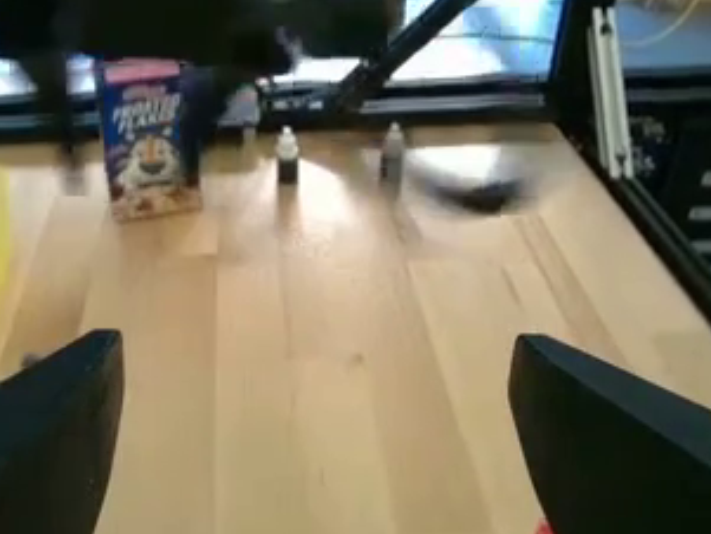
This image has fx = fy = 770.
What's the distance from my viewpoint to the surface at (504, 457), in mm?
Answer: 446
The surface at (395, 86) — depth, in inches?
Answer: 30.8
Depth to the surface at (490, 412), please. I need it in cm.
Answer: 47.2
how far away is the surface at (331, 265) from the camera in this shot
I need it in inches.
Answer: 22.6
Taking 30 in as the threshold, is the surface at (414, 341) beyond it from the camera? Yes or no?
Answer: no
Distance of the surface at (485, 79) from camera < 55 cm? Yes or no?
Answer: no
